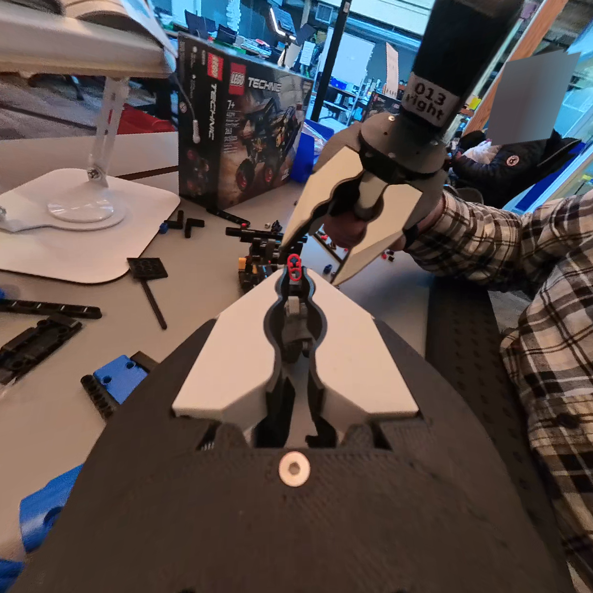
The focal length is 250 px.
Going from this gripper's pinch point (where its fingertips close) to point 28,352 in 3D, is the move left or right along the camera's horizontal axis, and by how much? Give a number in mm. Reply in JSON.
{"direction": "left", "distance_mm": 190}

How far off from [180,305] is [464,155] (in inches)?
85.72

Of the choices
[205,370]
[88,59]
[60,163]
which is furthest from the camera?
[60,163]

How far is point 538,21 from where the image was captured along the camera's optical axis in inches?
98.09

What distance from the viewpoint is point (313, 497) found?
45 millimetres

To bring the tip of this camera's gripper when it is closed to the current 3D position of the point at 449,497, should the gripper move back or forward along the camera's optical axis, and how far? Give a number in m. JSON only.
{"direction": "back", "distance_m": 0.106}

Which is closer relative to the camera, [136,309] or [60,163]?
[136,309]

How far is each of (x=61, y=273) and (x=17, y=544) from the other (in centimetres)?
20.2

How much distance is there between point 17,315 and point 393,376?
0.924 ft

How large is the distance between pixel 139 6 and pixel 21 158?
271 millimetres

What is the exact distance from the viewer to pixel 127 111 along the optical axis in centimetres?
201.1

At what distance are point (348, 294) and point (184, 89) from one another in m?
0.33

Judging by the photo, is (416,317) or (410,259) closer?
(416,317)

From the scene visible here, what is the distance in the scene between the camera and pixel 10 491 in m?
0.13

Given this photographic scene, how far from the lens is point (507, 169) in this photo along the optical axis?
4.894ft

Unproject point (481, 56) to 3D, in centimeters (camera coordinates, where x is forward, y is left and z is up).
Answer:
(14.5, -10.8, 14.0)

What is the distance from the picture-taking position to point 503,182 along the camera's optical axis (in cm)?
152.9

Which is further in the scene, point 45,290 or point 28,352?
point 45,290

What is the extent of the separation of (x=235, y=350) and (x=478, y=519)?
0.221 feet

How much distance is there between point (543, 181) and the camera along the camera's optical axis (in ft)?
9.90

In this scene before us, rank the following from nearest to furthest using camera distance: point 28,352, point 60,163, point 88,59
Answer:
point 28,352
point 88,59
point 60,163

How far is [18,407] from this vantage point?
6.26 inches

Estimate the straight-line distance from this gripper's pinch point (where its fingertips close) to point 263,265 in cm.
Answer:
11.3

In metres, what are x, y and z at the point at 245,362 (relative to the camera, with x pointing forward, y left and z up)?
(0.077, 0.016, -0.020)

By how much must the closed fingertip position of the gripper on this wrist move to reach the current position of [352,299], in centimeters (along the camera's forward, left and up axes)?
(18.6, -7.6, -1.9)

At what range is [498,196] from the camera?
1622 millimetres

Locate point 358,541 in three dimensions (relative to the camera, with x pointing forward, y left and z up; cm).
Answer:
(4.1, -1.0, -4.0)
